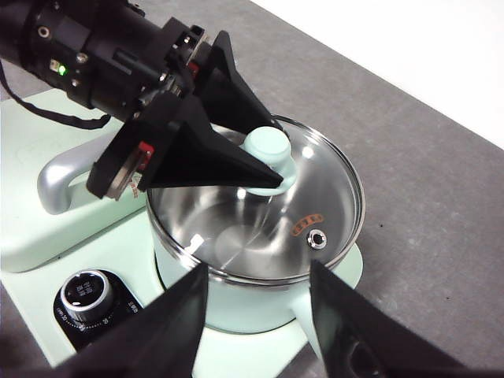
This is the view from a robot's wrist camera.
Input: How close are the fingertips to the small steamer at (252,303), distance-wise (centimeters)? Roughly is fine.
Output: 11 cm
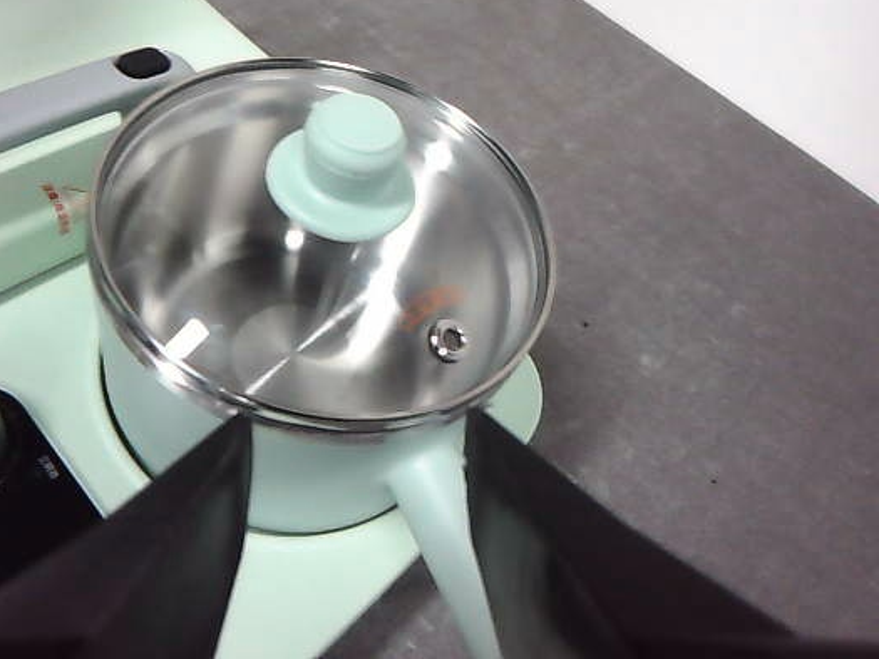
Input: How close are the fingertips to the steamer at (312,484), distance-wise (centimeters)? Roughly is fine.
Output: 12 cm
